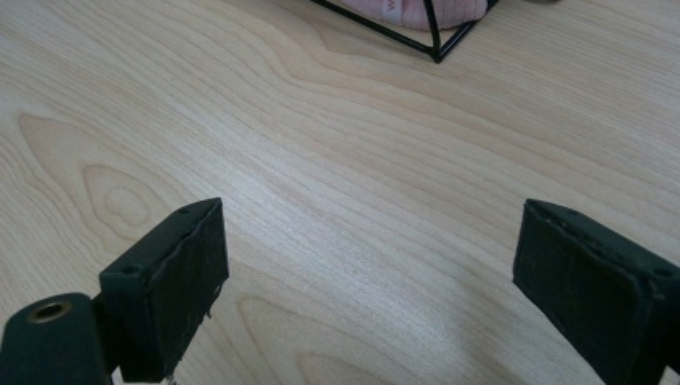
Input: Camera distance of the spot at pixel [515, 199] (cm)? Roughly is fine.
Output: 13 centimetres
Input: Roughly how far is the spot at pixel [515, 199] from the spot at pixel [154, 273] in the actual scene (cm)? Roughly is fine.
Output: 12 centimetres
Input: Need depth of the spot at pixel [265, 175] from the camera. Answer in cm. Roughly is fine.
Output: 15 centimetres
Input: Depth-wise, which is further back, the spot at pixel [533, 137] or the spot at pixel [550, 53]?
Output: The spot at pixel [550, 53]
Input: How far off is the spot at pixel [265, 175] from the spot at pixel [613, 161] (cm)? Roughly is fine.
Output: 14 centimetres
